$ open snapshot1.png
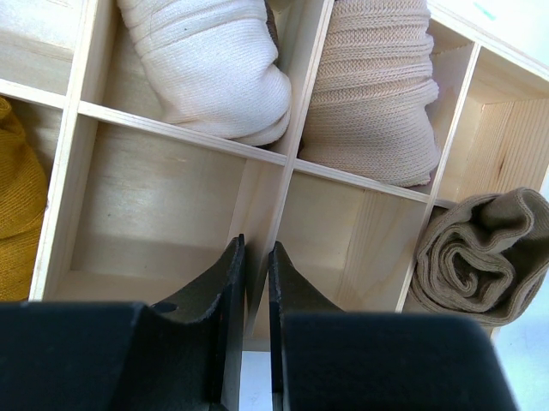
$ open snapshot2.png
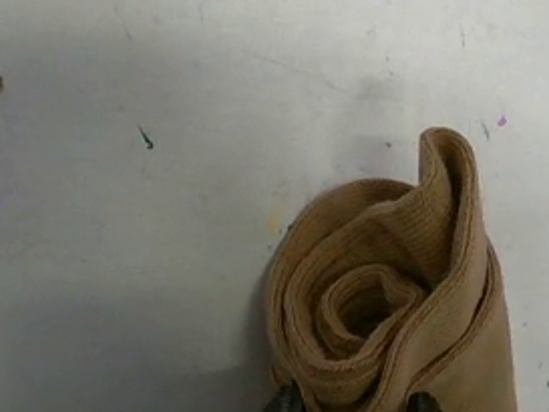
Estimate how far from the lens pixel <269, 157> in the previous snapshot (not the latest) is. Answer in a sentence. Pixel <269, 157> in the previous snapshot (not the latest) is at a depth of 0.13 metres.
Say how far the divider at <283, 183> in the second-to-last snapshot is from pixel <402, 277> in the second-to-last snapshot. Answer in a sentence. The actual distance between the divider at <283, 183> in the second-to-last snapshot and pixel <402, 277> in the second-to-last snapshot is close to 0.08 metres.
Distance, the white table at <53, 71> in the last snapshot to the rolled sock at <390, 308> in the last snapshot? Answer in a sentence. Taking depth into account, the white table at <53, 71> in the last snapshot and the rolled sock at <390, 308> in the last snapshot are 0.07 metres apart.
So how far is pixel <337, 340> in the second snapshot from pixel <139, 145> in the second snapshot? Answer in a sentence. The 3D distance between pixel <337, 340> in the second snapshot and pixel <139, 145> in the second snapshot comes to 0.05 metres.
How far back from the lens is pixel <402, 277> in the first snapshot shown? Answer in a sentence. Along the camera's viewing axis, pixel <402, 277> in the first snapshot shown is 0.17 metres out.
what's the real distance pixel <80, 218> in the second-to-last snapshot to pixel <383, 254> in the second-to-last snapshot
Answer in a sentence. Pixel <80, 218> in the second-to-last snapshot and pixel <383, 254> in the second-to-last snapshot are 0.15 metres apart.
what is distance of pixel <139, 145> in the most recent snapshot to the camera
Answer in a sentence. The scene depth at pixel <139, 145> in the most recent snapshot is 0.14 metres.
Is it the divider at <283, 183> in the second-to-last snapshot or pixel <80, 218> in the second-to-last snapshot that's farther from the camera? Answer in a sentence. Between the divider at <283, 183> in the second-to-last snapshot and pixel <80, 218> in the second-to-last snapshot, the greater distance from the camera belongs to pixel <80, 218> in the second-to-last snapshot.
